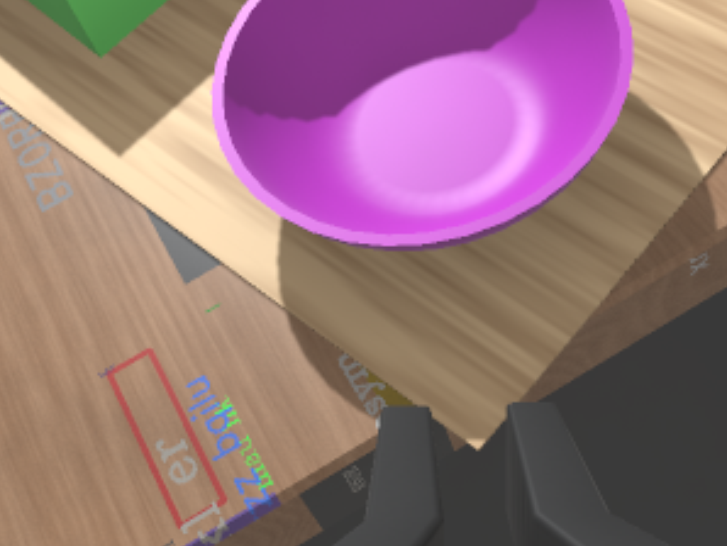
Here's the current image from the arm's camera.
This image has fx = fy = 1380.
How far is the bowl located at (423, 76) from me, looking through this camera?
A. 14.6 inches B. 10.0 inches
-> A
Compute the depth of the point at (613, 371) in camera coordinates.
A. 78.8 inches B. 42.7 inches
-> B
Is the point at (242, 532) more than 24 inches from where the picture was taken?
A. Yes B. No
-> B
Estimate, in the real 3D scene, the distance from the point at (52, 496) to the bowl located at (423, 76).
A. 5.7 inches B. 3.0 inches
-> A
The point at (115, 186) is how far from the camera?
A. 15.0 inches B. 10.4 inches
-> A
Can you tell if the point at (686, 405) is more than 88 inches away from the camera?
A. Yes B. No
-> B
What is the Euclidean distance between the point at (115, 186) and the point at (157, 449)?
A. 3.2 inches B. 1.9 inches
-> A
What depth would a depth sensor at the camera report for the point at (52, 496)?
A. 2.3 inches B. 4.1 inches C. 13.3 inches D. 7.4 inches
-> C
